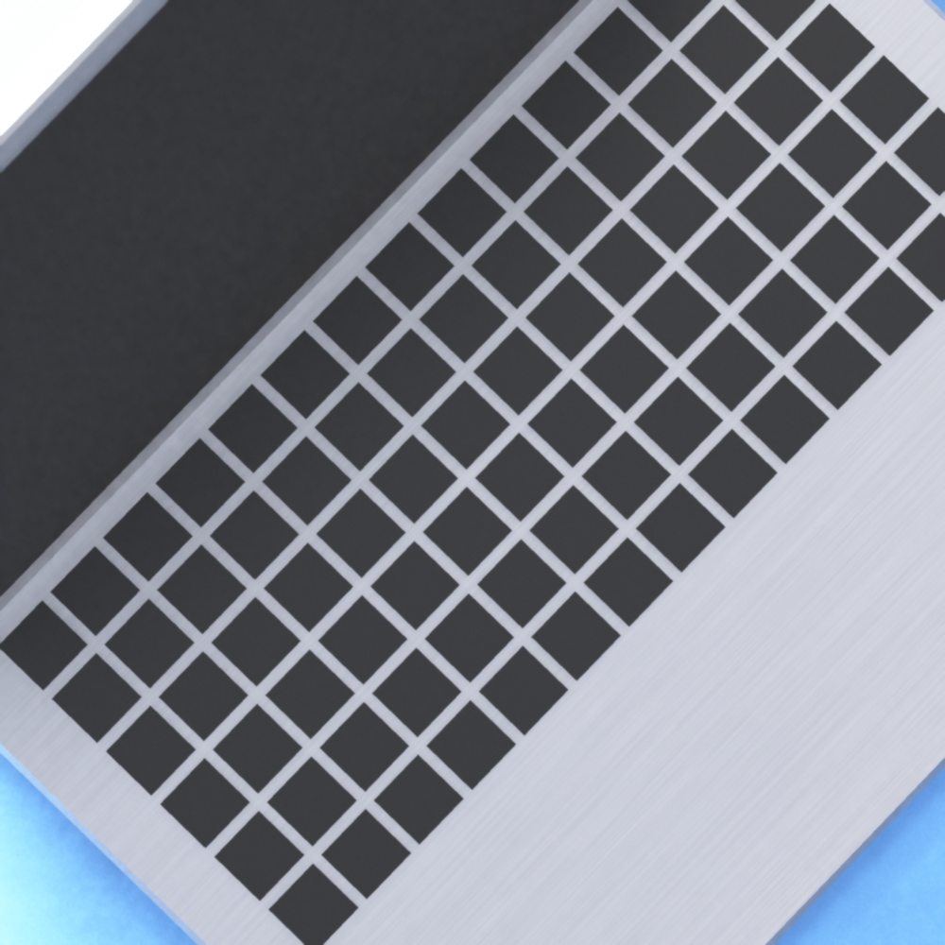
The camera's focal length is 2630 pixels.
In this image, the depth of point (x=308, y=620) is roughly 66.1 centimetres.
In this image, the depth of the laptop at (x=475, y=457) is roughly 66.2 centimetres.
In this image, the depth of point (x=214, y=332) is roughly 63.3 centimetres.
In this image, the depth of point (x=812, y=533) is roughly 66.2 centimetres.
In this image, the depth of point (x=259, y=443) is roughly 66.2 centimetres.
In this image, the depth of point (x=875, y=392) is roughly 66.3 centimetres.
The z-distance from the camera to point (x=889, y=25) is 66.6 centimetres.
The distance between the lens and point (x=247, y=84) is 54.6 centimetres.
